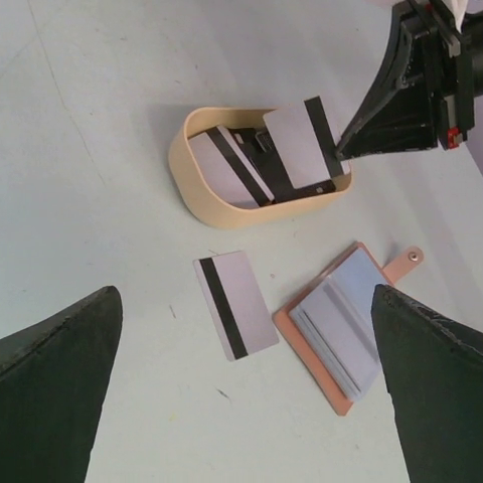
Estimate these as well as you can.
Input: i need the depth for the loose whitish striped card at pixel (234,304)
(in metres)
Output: The estimated depth of the loose whitish striped card at pixel (234,304) from the camera is 0.356 m.
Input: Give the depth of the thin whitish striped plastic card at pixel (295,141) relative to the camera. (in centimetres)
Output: The distance between the lens and the thin whitish striped plastic card at pixel (295,141) is 37.5 cm.
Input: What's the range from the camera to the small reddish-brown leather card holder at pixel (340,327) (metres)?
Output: In this image, the depth of the small reddish-brown leather card holder at pixel (340,327) is roughly 0.388 m.
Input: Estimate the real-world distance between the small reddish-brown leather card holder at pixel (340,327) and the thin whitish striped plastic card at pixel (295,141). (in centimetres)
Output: The estimated distance from the thin whitish striped plastic card at pixel (295,141) to the small reddish-brown leather card holder at pixel (340,327) is 17.0 cm.
